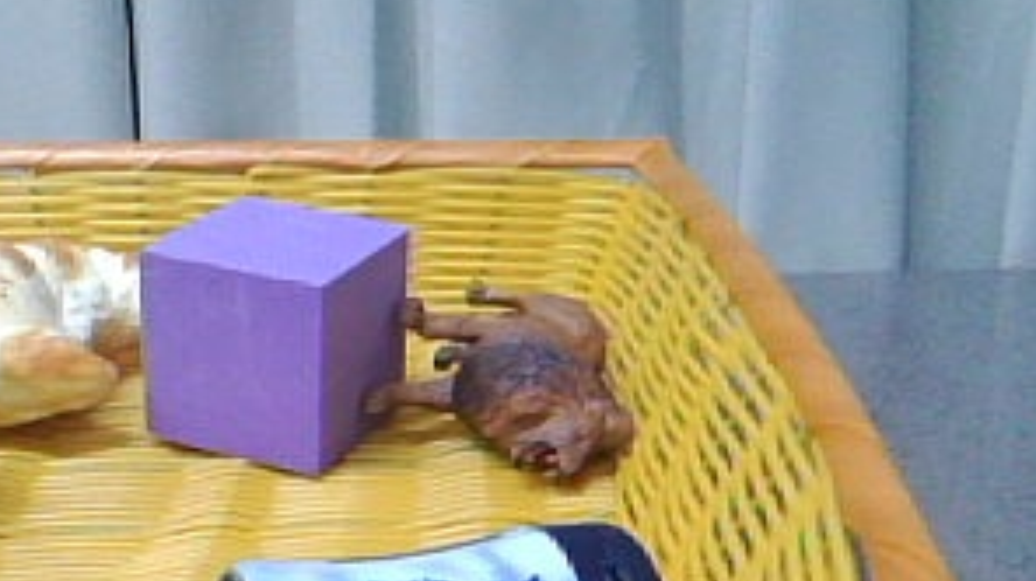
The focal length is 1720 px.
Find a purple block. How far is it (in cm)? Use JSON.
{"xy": [267, 302], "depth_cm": 47.8}
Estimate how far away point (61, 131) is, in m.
0.752
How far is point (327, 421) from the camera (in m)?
0.493
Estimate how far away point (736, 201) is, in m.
0.761
